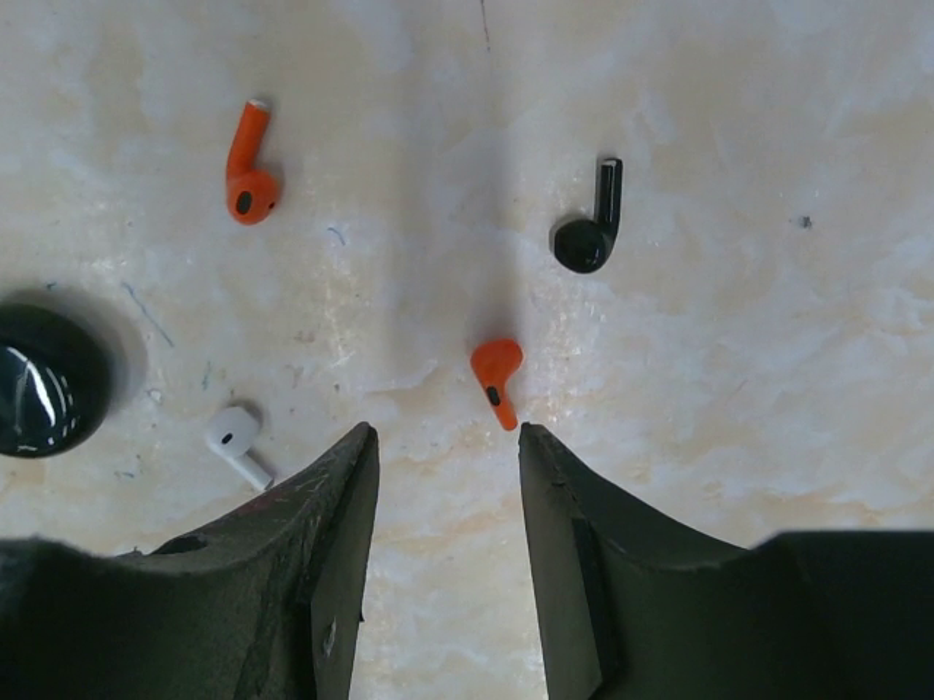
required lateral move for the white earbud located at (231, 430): left
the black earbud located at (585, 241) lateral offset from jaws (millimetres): right 38
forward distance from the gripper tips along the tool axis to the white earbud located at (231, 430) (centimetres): 2
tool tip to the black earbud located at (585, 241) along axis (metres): 0.05
